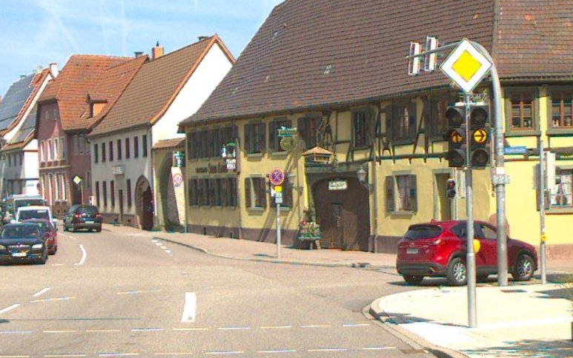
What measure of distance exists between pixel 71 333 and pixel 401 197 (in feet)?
101

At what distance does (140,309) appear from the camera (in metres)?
25.0

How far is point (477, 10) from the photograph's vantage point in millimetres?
47723

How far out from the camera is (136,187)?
7738cm

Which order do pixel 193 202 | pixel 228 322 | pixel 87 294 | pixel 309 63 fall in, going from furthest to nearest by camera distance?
pixel 193 202 → pixel 309 63 → pixel 87 294 → pixel 228 322

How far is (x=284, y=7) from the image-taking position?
209 feet

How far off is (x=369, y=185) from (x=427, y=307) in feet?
92.7

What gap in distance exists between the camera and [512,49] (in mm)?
44774

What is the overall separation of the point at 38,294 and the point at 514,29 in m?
22.5

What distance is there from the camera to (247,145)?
58.8m

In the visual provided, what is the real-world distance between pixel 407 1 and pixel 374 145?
22.3 feet

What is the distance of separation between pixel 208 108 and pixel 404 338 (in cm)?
4958

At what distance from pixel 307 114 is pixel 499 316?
34.6 metres

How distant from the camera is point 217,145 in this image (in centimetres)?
6326

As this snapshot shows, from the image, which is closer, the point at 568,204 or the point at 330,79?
the point at 568,204

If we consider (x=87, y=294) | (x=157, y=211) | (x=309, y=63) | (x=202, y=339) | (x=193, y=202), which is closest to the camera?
(x=202, y=339)

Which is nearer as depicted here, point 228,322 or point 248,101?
point 228,322

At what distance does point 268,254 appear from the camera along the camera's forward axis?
5027 cm

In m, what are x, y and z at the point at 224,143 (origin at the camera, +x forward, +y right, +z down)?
(62.07, -3.22, -1.77)

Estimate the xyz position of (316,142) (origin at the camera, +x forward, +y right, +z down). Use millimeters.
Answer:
(54388, 1353, -1575)

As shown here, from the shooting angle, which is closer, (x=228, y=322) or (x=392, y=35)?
(x=228, y=322)

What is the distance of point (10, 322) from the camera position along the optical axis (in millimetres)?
21996

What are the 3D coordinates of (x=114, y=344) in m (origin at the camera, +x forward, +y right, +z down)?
(17.34, -2.50, 2.30)
